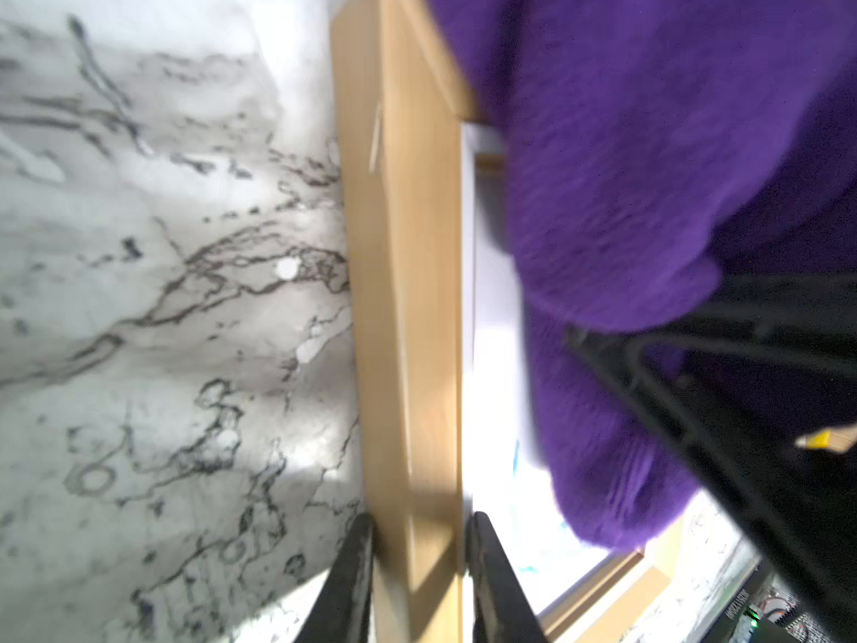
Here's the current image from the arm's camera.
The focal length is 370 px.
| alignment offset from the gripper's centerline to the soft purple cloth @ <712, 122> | right 44 millimeters; up 87 millimeters |
